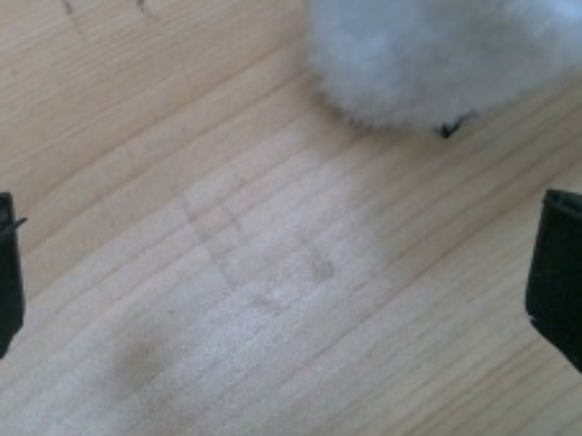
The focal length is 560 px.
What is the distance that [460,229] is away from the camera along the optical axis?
14.6cm

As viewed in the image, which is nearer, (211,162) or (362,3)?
(362,3)

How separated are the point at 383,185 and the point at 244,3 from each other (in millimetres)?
72

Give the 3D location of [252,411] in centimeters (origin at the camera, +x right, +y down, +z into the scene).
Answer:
(-0.9, 4.4, 13.1)

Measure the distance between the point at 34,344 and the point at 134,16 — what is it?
0.103 meters

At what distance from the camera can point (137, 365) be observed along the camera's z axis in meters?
0.133

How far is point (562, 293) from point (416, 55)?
5.4cm

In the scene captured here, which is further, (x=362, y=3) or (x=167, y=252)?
(x=167, y=252)

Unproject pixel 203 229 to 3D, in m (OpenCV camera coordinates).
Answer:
(-0.023, 0.003, 0.145)

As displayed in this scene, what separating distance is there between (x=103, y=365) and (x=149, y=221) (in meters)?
0.038

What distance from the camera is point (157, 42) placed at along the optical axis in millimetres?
164

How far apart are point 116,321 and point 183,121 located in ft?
0.191

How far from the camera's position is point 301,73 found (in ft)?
0.530

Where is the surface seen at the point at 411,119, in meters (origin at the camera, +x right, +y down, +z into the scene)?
(0.028, -0.024, 0.136)

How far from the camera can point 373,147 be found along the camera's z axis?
154 millimetres

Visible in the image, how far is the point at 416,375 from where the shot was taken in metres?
0.134

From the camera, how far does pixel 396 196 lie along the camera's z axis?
0.149 meters

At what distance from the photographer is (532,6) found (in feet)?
0.291

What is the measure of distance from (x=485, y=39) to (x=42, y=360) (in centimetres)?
12.0

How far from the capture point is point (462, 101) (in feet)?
0.393

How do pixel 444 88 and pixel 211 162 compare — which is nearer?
pixel 444 88
